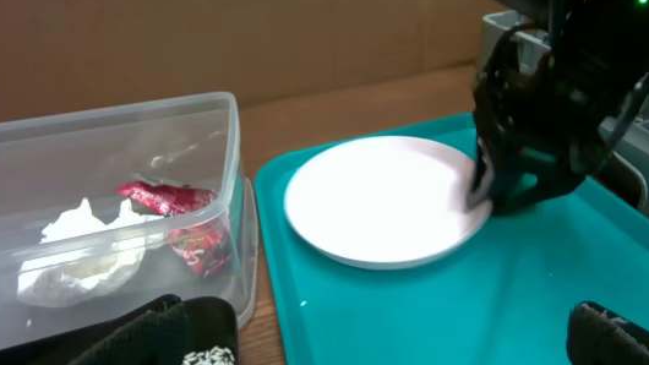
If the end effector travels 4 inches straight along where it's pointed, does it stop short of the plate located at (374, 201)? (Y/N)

Y

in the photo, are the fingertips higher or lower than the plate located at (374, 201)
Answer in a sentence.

The fingertips are lower in the photo.

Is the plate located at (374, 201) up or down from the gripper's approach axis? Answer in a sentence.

To aim directly at the plate located at (374, 201), the end effector must shift, in its own frame, down.

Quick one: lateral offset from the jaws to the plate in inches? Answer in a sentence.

The off-center distance of the plate from the gripper centerline is 0.2 inches left.

